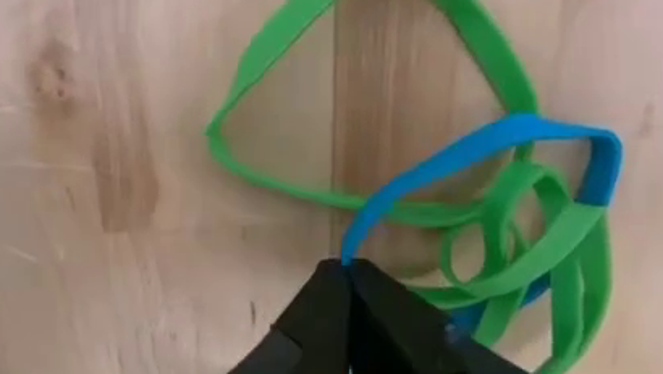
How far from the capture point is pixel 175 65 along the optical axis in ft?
0.314

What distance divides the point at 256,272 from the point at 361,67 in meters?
0.048

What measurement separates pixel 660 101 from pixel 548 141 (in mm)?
27

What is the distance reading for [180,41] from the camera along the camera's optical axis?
95 millimetres

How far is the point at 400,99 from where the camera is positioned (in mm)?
106

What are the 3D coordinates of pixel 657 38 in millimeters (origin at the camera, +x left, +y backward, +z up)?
(-67, -114, 31)

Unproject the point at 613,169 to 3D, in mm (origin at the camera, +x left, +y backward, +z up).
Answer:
(-59, -115, 4)

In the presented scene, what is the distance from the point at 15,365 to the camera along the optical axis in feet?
0.348

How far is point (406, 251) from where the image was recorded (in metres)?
0.116

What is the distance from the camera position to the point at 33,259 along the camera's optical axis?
0.330 ft

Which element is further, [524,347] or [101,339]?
[524,347]

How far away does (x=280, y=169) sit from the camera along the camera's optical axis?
0.105 meters

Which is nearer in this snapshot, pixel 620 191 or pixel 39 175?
pixel 39 175

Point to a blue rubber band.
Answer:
(508, 161)

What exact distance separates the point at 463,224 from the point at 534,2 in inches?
1.81

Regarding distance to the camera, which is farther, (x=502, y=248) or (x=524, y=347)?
(x=524, y=347)

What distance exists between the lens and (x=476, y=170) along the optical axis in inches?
4.40

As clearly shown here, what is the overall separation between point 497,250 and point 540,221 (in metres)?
0.018
